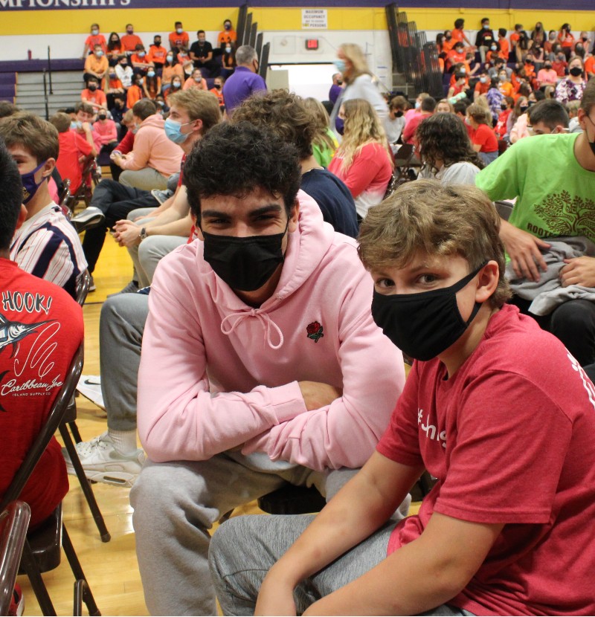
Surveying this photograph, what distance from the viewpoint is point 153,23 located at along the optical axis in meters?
18.1

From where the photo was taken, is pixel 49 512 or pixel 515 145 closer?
pixel 49 512

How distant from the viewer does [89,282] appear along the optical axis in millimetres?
2484

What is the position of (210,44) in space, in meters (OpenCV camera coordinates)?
(-2.18, -6.60, 17.16)

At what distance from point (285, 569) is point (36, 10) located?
19.2m

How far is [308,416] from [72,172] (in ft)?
20.2

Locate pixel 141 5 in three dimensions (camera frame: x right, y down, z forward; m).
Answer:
(-4.08, -7.94, 18.00)

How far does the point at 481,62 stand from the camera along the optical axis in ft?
63.8

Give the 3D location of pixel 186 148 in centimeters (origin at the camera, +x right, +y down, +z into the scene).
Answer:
(-60, -86, 368)

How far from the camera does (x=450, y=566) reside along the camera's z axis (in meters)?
1.04

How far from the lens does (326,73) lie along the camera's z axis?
19.0 m

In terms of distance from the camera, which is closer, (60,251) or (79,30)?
(60,251)

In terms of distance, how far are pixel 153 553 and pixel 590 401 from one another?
973 millimetres

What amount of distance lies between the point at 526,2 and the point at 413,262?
2250cm

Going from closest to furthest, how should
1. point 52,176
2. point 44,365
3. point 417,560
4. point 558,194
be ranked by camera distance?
point 417,560
point 44,365
point 558,194
point 52,176

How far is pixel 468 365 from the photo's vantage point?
1.13 meters

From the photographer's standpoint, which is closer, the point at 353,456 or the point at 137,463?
the point at 353,456

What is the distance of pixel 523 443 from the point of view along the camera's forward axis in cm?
100

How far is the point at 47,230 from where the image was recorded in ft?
8.09

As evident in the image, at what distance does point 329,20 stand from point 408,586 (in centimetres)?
2000

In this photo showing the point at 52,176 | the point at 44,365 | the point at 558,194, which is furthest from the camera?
the point at 52,176

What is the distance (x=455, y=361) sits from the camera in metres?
1.21

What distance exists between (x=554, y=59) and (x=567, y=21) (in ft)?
9.99
